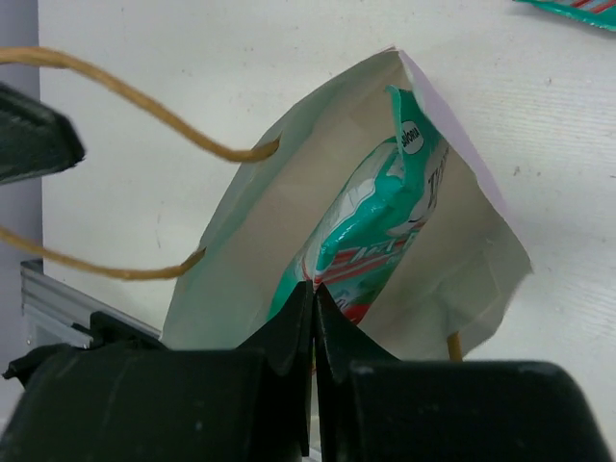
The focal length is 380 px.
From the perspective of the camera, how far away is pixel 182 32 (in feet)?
1.35

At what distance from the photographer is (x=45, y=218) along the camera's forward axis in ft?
1.94

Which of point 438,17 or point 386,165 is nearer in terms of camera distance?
point 386,165

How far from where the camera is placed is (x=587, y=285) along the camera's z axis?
27.2 centimetres

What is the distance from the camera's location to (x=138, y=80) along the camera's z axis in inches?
17.80

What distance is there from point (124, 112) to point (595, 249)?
1.680 ft

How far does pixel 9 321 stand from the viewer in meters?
0.63

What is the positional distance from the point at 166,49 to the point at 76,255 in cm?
33.8

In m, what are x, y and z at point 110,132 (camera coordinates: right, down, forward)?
(-0.268, -0.136, 0.488)

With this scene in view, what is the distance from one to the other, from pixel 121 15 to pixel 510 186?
1.552ft

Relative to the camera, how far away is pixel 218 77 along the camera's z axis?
1.301ft

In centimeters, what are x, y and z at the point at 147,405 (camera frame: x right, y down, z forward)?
(-1.4, 1.4, 3.1)

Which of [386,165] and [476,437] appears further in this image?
[386,165]

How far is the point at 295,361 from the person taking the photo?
7.3cm

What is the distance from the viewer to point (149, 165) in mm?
464

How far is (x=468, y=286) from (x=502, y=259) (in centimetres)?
3.4

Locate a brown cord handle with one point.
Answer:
(155,109)
